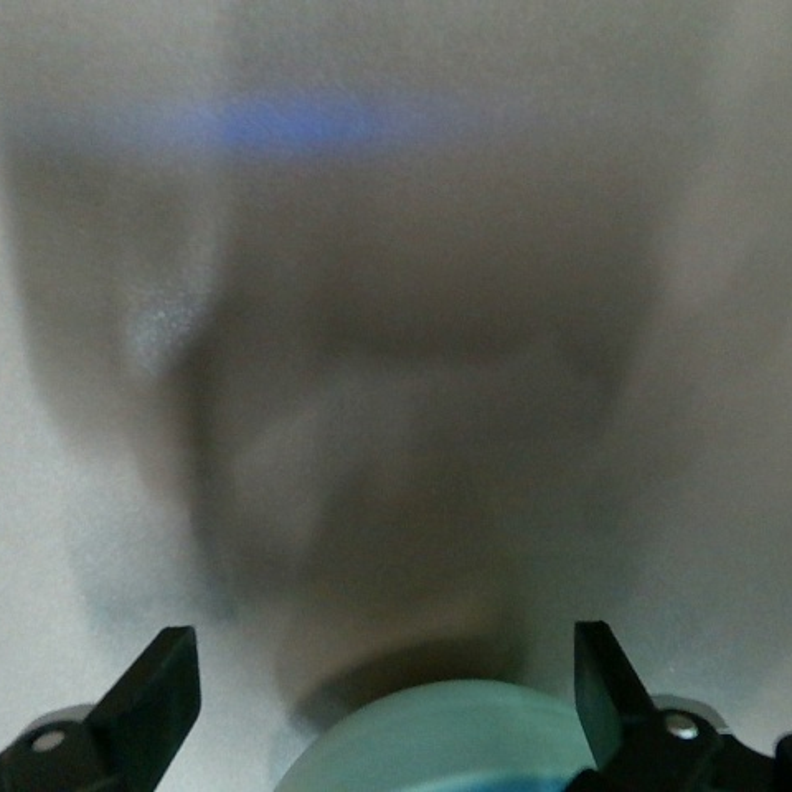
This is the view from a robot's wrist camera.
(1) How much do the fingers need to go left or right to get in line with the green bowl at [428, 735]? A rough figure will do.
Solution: 10 mm to the right
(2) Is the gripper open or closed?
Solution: The gripper is open, with its two fingers spread well apart.
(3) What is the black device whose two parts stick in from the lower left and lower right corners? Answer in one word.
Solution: Gripper
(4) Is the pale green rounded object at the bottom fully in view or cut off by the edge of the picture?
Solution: Cut off by the edge
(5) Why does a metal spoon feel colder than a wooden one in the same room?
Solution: Metal conducts heat away from your hand faster than wood does.
